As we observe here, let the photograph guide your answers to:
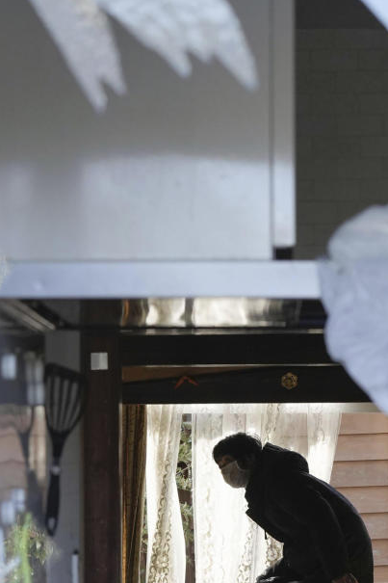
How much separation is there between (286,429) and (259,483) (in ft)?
14.7

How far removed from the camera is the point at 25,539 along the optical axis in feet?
8.52

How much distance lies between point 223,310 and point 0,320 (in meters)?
0.45

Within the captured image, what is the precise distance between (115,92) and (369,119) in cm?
241

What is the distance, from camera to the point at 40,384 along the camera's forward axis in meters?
2.84

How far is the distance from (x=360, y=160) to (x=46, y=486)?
2.14m

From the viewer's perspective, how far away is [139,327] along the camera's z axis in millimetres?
2939

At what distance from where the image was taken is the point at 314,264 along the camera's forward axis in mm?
2089

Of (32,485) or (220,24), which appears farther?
(32,485)

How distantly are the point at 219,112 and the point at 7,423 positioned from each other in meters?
0.75

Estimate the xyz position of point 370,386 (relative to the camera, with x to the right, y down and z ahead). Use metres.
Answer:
(0.30, 0.16, 2.00)

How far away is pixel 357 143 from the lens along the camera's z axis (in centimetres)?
449

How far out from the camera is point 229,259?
213 cm

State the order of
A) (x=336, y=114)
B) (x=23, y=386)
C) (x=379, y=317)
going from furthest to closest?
(x=336, y=114) > (x=23, y=386) > (x=379, y=317)

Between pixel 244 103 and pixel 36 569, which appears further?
pixel 36 569

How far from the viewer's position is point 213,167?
86.3 inches

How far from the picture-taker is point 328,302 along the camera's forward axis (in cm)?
209

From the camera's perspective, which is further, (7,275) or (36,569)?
(36,569)

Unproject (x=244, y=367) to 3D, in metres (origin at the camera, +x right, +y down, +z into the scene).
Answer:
(0.29, 0.45, 7.11)

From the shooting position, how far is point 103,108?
2264 mm

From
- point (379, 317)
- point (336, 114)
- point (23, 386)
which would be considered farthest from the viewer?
point (336, 114)

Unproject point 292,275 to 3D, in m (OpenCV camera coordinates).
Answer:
(0.17, -0.03, 2.10)

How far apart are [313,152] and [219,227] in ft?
7.89
